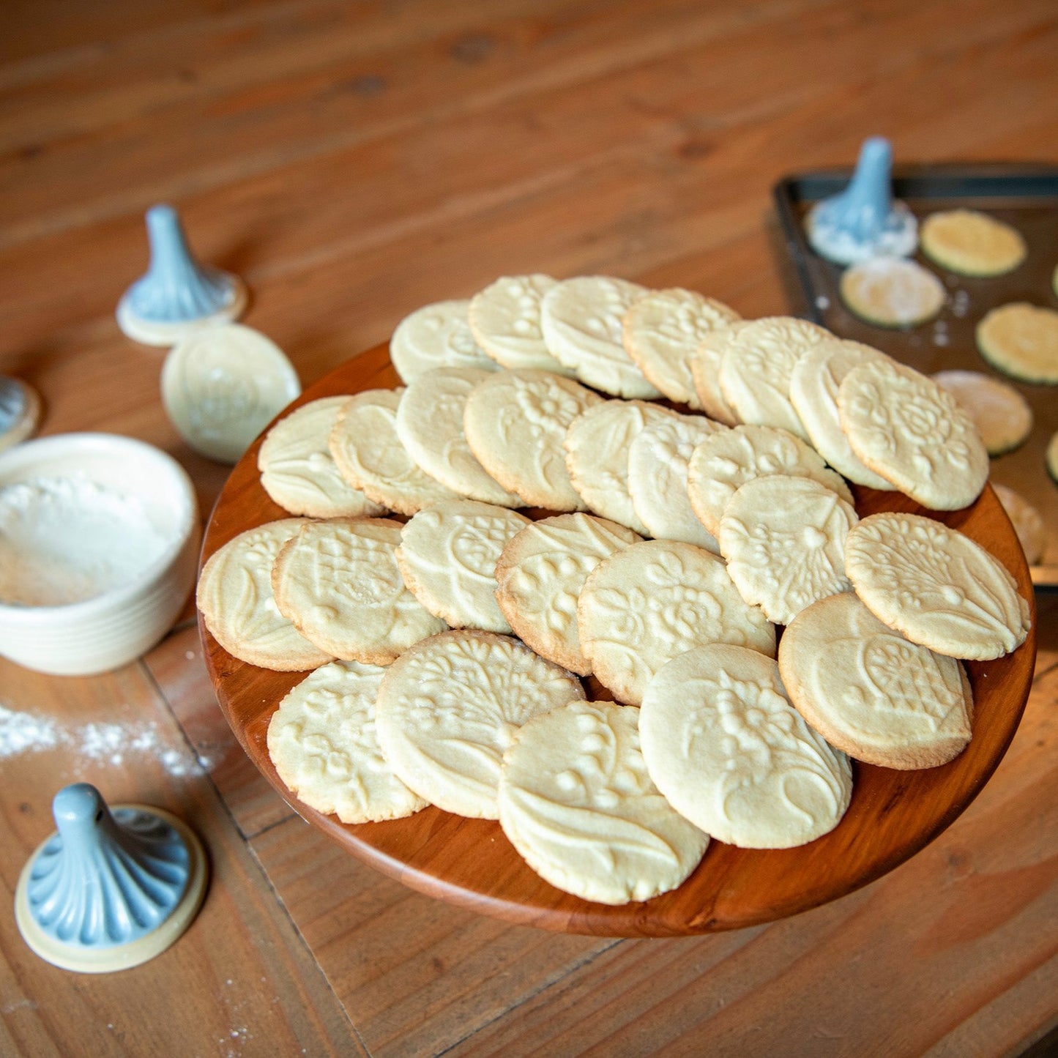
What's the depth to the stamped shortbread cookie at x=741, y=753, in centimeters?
52.4 cm
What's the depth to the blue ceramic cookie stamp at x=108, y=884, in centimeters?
60.9 cm
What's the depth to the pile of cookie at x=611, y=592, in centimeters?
55.4 cm
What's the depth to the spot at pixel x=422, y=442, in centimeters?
60.8 cm
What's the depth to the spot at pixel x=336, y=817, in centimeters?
53.1 cm
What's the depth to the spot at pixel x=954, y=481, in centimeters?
60.9 cm
